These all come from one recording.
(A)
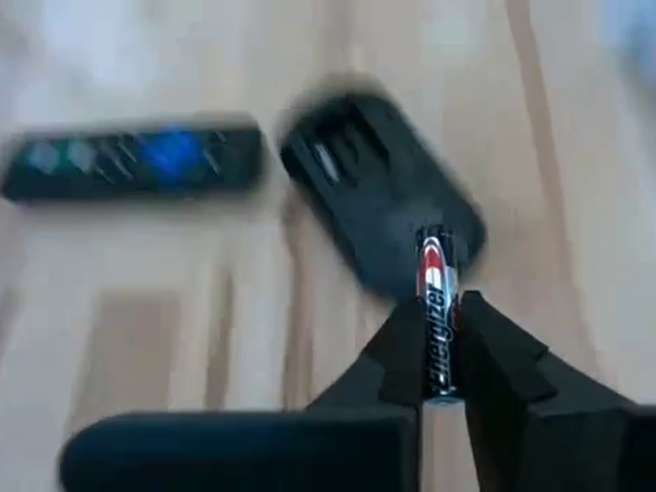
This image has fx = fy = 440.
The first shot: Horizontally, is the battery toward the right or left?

right

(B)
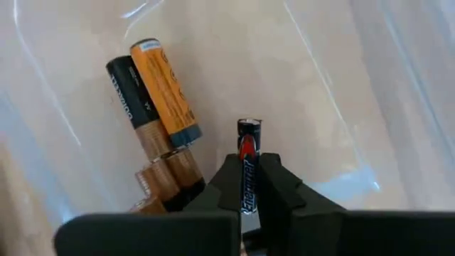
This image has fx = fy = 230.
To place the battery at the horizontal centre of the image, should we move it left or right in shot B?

right

